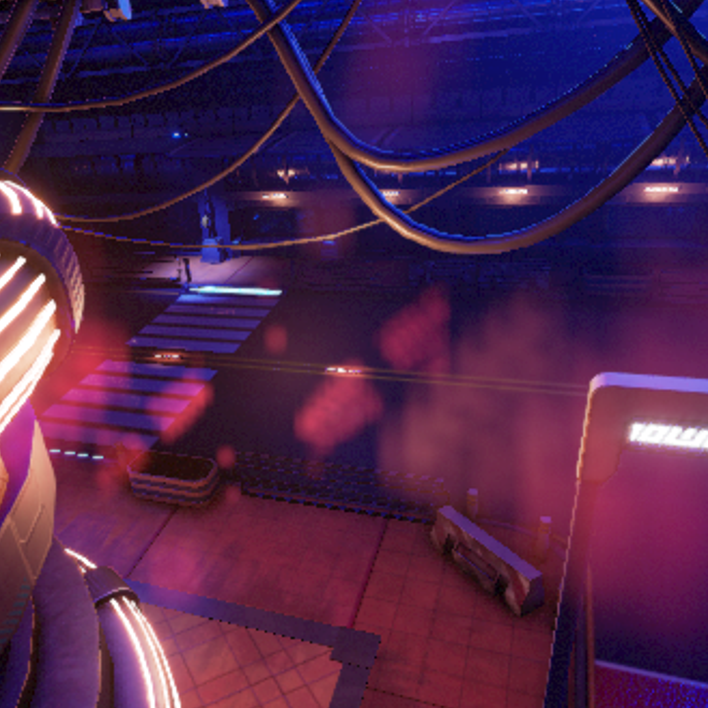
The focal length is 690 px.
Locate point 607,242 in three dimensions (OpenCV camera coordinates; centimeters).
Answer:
(968, -424, 2959)

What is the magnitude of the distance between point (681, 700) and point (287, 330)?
17254mm

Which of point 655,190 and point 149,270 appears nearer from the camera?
point 655,190

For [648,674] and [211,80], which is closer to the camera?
[648,674]

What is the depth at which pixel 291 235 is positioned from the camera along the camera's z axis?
32761 millimetres

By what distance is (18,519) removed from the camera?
4273 mm

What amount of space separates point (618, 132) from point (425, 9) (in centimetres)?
801

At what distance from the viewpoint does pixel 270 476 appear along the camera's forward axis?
1755cm

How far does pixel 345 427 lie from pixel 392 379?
3.06m

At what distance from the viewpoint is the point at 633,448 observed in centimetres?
650

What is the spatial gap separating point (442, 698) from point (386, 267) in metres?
21.3

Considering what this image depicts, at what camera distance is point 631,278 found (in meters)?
26.0

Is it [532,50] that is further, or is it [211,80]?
[211,80]

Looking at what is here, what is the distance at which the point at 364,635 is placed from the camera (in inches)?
498

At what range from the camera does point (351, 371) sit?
22.5m

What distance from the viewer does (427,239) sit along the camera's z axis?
8143mm

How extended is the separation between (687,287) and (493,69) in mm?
10859

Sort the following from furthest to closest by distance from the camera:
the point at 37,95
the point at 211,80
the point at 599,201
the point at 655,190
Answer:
1. the point at 211,80
2. the point at 655,190
3. the point at 37,95
4. the point at 599,201

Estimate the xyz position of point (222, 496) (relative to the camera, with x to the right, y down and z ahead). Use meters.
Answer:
(-3.32, 3.56, 16.55)

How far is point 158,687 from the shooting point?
250 inches

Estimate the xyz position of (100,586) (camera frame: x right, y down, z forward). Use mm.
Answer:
(-2946, 2695, 7407)

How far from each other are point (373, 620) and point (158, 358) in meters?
14.2

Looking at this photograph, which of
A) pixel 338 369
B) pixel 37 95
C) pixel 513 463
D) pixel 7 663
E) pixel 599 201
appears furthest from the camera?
pixel 338 369
